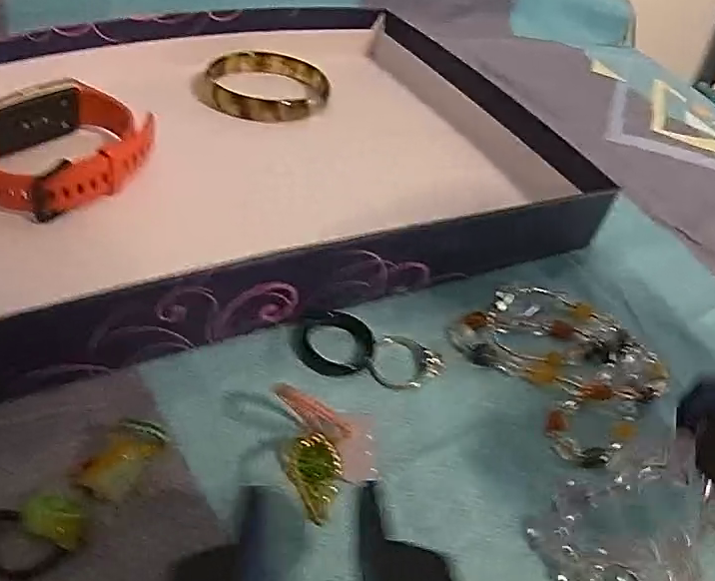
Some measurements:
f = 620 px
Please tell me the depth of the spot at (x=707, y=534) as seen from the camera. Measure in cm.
16
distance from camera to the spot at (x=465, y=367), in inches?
7
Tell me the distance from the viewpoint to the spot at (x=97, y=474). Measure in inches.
5
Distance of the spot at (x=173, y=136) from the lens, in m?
0.24
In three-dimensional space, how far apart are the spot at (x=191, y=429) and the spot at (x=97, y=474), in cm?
3
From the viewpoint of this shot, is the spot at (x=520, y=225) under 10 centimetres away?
No
